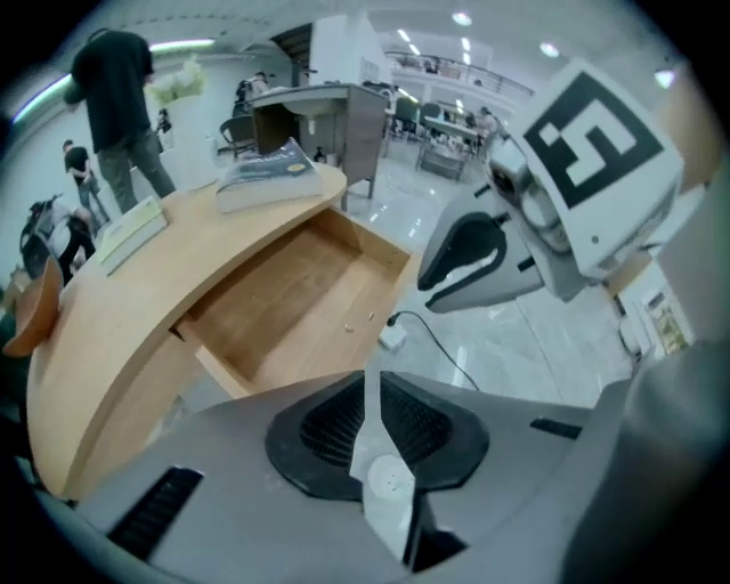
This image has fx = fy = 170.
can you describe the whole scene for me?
a grey gripper with black pads is in the foreground, and another gripper with a black and white marker is on the right. on the left is a light wooden table with a curved look from the lens, holding a couple of books and a pale vase of flowers. behind that is a bright room with a shiny tiled floor, more tables and several people.

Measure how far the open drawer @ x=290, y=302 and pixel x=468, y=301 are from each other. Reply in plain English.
The direct distance between the open drawer @ x=290, y=302 and pixel x=468, y=301 works out to 26.0cm.

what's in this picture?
a fisheye view of a robot gripper near a wooden desk, with people and more tables in the room behind it.

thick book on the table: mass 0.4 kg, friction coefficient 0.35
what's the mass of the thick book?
the thick book has a mass of 0.4 kg.

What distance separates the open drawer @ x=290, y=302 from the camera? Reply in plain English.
From the viewpoint of this photo, the open drawer @ x=290, y=302 is 27.4cm away.

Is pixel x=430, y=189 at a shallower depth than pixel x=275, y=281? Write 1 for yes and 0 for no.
0

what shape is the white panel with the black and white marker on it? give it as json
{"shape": "square"}

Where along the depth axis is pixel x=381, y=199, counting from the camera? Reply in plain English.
In camera coordinates, pixel x=381, y=199 has a depth of 137.5cm.

